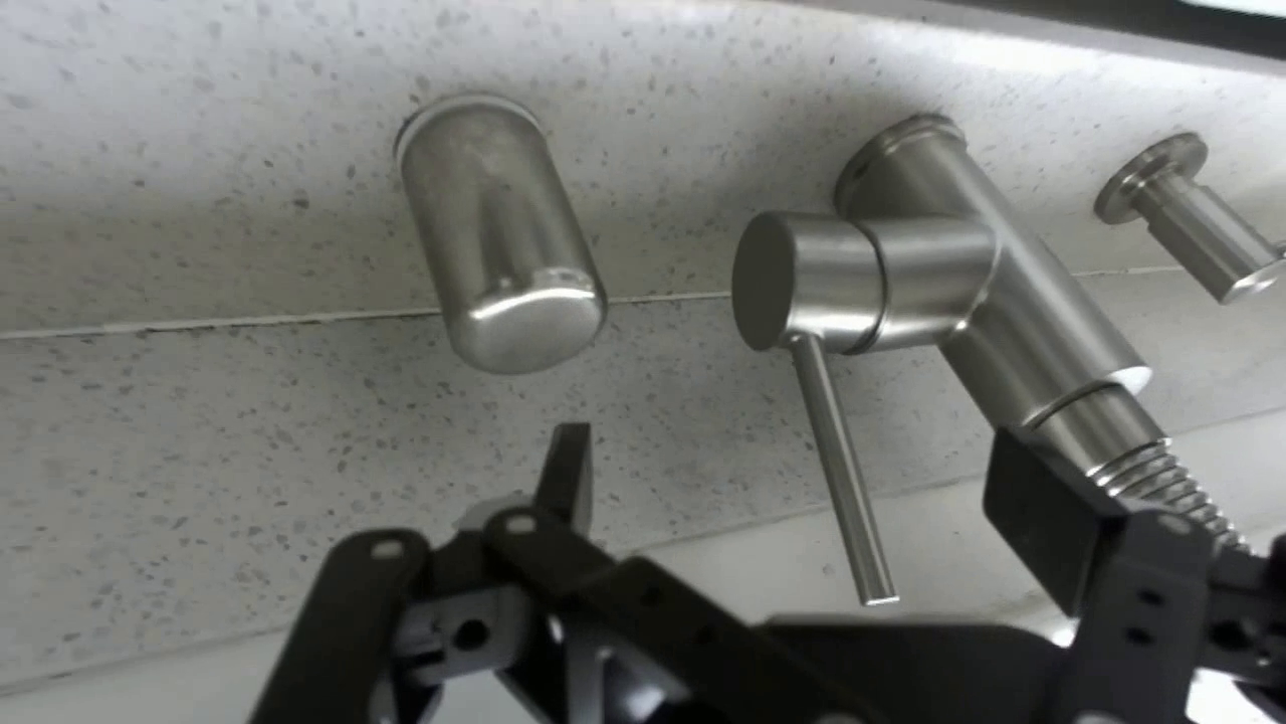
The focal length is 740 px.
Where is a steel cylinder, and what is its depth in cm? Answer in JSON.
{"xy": [498, 231], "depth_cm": 18.2}
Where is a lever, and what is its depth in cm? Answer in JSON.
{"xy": [843, 471], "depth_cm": 20.2}
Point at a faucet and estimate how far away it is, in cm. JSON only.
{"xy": [1026, 303], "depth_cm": 23.2}
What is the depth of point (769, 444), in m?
0.275
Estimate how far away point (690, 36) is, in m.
0.211
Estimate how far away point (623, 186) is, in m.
0.248
